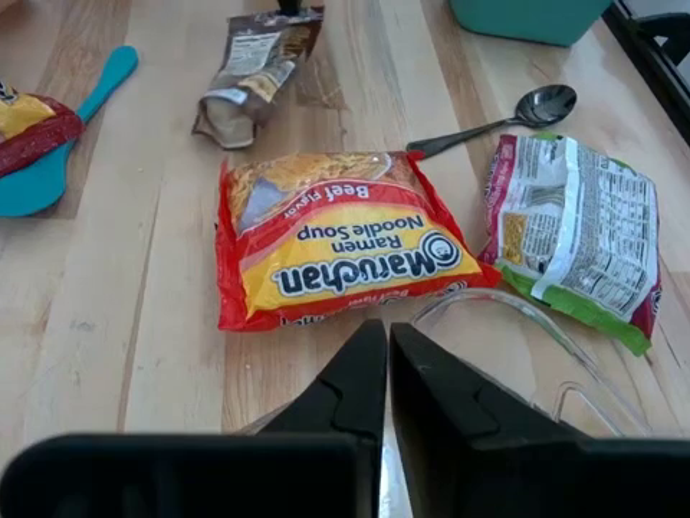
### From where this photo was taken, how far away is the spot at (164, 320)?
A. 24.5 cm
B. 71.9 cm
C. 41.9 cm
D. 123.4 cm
A

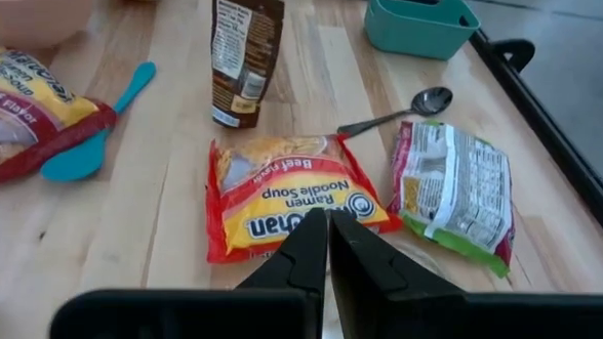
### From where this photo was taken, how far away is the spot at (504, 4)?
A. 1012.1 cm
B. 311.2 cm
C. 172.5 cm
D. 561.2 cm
B

